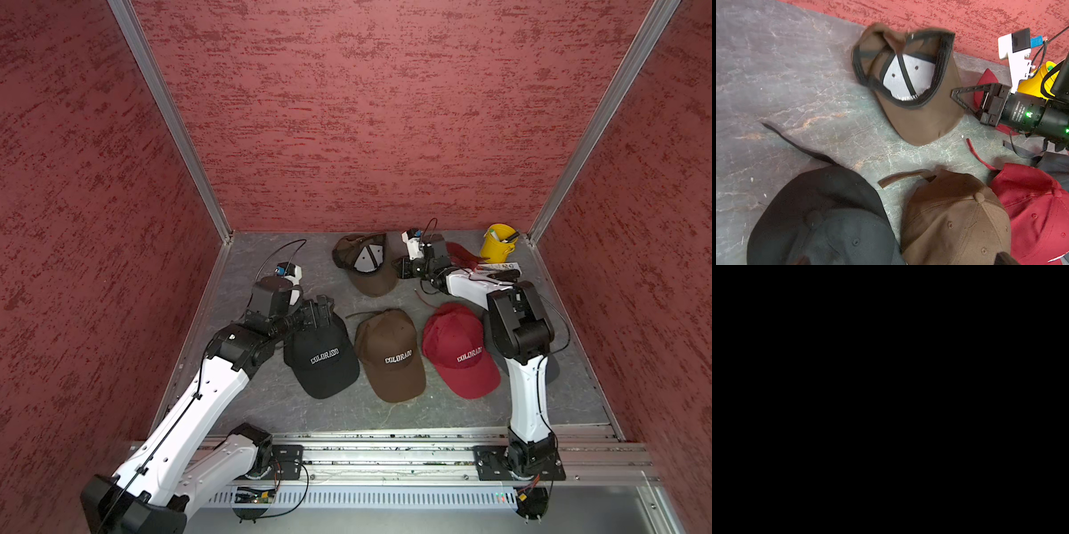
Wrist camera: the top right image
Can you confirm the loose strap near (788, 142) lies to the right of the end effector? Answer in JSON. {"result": false}
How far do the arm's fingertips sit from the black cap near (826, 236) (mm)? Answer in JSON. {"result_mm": 123}
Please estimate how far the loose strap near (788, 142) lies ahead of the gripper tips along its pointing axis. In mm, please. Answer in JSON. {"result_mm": 223}
